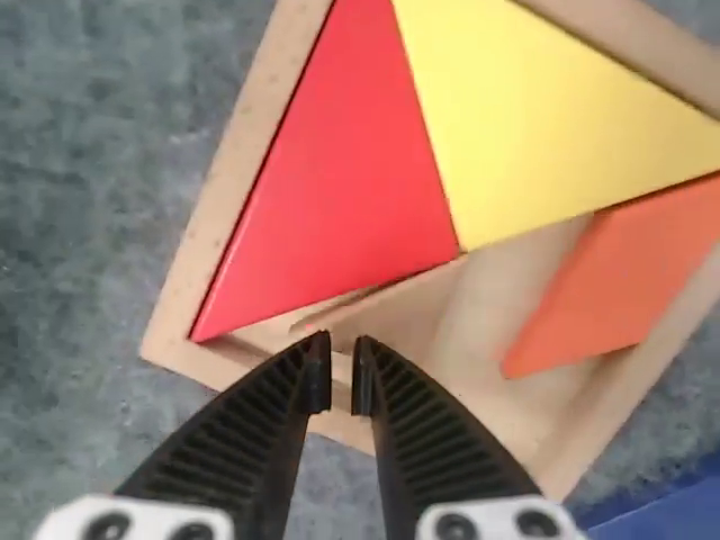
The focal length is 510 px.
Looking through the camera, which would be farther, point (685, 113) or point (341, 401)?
point (341, 401)

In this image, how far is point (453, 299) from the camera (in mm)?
127

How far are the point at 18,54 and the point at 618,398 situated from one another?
16.2 cm

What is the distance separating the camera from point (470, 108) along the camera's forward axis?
0.356ft

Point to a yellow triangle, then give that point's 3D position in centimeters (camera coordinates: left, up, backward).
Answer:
(540,113), at (-3.9, 3.2, -10.8)

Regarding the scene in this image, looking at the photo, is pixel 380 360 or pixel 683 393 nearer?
pixel 380 360

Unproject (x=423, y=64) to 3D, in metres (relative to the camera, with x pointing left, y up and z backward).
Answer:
(-0.014, 0.041, -0.106)

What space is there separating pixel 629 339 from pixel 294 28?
0.343 feet

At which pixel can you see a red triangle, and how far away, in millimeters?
[339, 215], 115 millimeters

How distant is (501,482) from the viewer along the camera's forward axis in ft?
0.26

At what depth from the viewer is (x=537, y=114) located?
0.354 ft

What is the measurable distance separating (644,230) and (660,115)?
2.5 cm

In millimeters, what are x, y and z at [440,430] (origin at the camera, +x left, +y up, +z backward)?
(-15, -29, -90)

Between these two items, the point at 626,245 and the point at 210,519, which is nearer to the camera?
the point at 210,519

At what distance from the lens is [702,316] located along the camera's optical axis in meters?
0.12

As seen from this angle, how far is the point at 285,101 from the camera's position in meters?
0.11

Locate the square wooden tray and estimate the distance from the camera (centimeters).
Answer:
(222, 239), 11.7 centimeters

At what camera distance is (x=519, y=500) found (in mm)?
74

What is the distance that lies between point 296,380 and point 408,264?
3.7cm

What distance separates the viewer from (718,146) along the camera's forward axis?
0.11m
